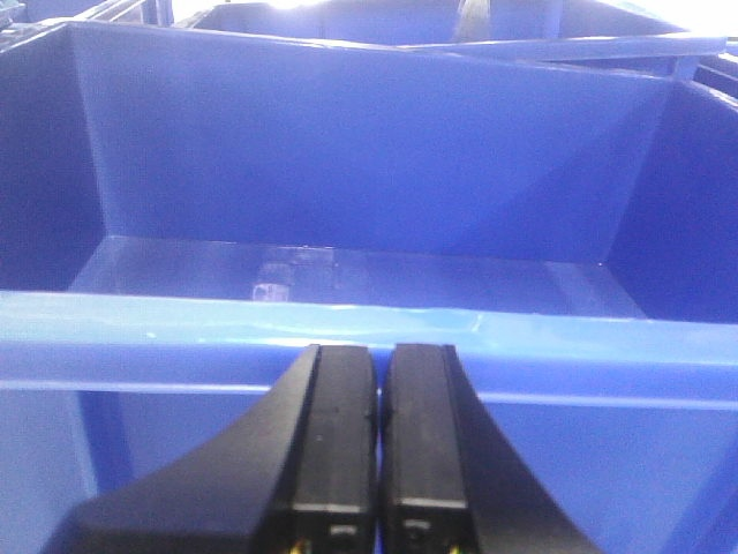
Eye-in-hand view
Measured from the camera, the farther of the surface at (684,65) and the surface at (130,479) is the surface at (684,65).
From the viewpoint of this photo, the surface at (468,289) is 460 millimetres away.
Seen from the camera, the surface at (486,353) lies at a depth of 156 millimetres.
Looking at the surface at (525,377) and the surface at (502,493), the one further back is the surface at (525,377).
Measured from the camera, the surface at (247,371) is 149 millimetres away.
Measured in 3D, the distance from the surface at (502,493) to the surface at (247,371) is 89 millimetres.
